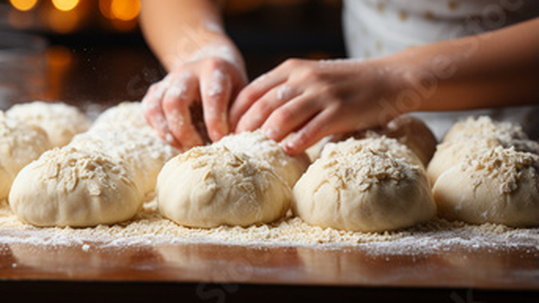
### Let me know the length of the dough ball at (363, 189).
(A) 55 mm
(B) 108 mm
(B)

